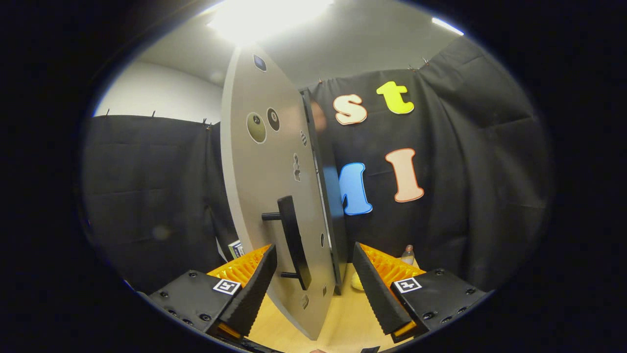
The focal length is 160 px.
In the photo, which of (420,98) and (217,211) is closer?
(420,98)

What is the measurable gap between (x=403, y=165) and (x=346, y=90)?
654 millimetres

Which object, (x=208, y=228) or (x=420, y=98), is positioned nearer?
(x=420, y=98)

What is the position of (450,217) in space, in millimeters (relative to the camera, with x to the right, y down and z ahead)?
(723, 217, 641)

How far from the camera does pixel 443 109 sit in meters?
0.63

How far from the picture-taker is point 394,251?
0.78 metres

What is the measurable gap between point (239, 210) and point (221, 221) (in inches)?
44.55

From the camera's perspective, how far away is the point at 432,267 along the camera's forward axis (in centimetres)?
67.1

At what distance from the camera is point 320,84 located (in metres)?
0.95

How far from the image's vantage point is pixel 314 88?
96.4 centimetres

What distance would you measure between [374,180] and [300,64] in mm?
1828

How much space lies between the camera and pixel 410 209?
2.518 ft

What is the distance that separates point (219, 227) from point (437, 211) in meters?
1.45

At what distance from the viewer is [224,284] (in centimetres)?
6.5

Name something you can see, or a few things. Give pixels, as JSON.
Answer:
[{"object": "wooden tabletop", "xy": [342, 318]}]

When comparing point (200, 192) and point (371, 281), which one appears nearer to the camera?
point (371, 281)

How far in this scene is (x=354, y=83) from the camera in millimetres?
862

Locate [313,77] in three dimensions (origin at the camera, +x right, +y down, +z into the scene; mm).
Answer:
(-53, -1325, 1407)
